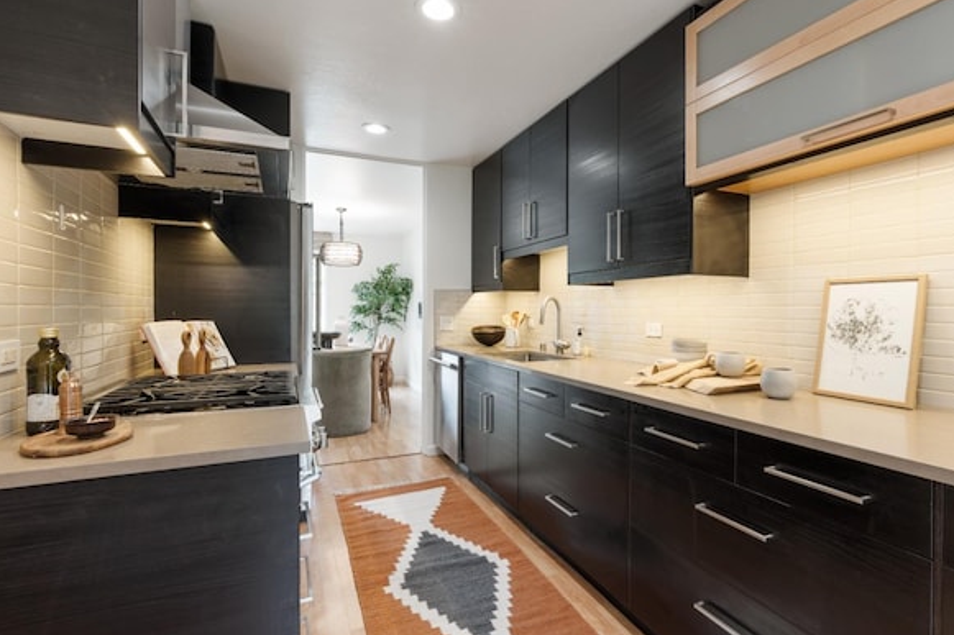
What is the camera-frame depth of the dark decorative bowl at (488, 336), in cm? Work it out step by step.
Opposite edges: (471, 333), (505, 333)
Physical size across the view: about 27.3 cm
Apparent size = 505 - 471 = 34 px
Focal length: about 500 px
Depth = focal length * physical size / apparent size = 500 * 27.3 / 34 = 401.5 cm
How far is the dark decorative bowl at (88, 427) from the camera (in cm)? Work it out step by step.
Opposite edges: (65, 430), (116, 424)
Physical size across the view: about 11.7 cm
Apparent size = sqrt((116 - 65)^2 + (430 - 424)^2) = 51 px
Depth = focal length * physical size / apparent size = 500 * 11.7 / 51 = 114.7 cm
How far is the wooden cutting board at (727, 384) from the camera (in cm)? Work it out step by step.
Opposite edges: (685, 386), (760, 385)
Physical size across the view: about 27.1 cm
Apparent size = sqrt((760 - 685)^2 + (386 - 385)^2) = 75 px
Depth = focal length * physical size / apparent size = 500 * 27.1 / 75 = 180.7 cm
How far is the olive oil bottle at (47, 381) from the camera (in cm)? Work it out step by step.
Opposite edges: (53, 329), (35, 434)
Physical size across the view: about 26.5 cm
Apparent size = sqrt((53 - 35)^2 + (434 - 329)^2) = 107 px
Depth = focal length * physical size / apparent size = 500 * 26.5 / 107 = 123.8 cm
